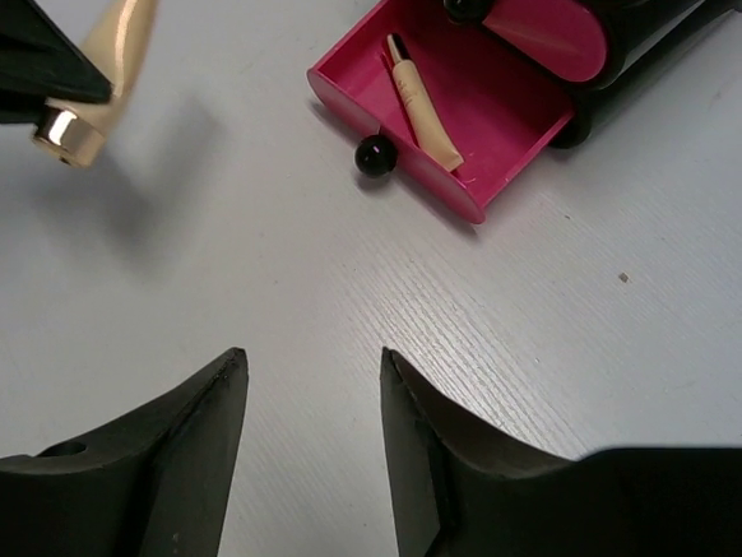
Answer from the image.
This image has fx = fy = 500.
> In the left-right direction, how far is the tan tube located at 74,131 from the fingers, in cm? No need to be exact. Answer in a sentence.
The horizontal offset in the image from the tool tip to the tan tube located at 74,131 is 14 centimeters to the left.
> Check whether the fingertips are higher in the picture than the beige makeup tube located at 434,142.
No.
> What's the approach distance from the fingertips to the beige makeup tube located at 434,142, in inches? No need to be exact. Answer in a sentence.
The forward distance from the fingertips along the approach axis to the beige makeup tube located at 434,142 is 9 inches.
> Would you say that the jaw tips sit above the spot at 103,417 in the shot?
Yes.
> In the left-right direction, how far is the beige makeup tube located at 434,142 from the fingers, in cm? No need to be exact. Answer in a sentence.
To line the gripper up with the beige makeup tube located at 434,142, it needs to move 8 centimeters to the right.
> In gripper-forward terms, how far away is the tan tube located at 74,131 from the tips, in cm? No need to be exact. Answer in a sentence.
For the fingertips to be even with the tan tube located at 74,131, the arm must advance 17 centimeters.
